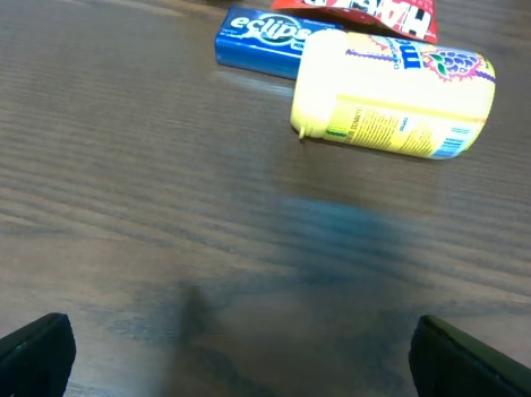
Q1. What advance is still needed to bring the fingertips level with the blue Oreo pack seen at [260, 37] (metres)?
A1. About 0.182 metres

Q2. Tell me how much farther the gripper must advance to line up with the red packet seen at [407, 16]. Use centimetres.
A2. About 20.6 centimetres

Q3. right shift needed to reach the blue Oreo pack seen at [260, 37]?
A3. Yes

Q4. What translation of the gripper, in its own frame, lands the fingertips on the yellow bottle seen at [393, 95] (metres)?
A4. Right: 0.073 metres / up: 0.042 metres / forward: 0.108 metres

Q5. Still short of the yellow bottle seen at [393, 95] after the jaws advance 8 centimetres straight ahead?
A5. Yes

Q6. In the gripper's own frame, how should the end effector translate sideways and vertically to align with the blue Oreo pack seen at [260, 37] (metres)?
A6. Right: 0.013 metres / up: 0.065 metres

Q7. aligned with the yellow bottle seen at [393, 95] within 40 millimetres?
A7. No

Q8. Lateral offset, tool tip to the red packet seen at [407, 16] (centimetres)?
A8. Right: 11.3 centimetres

